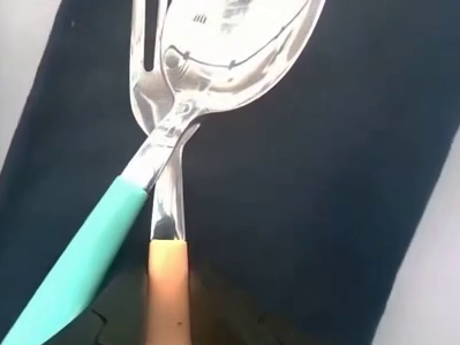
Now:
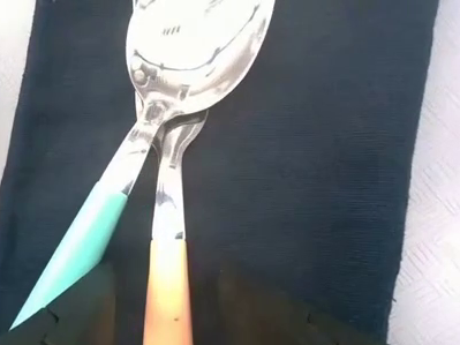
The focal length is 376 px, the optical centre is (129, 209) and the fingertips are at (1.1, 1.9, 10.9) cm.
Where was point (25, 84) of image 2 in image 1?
[34, 93]
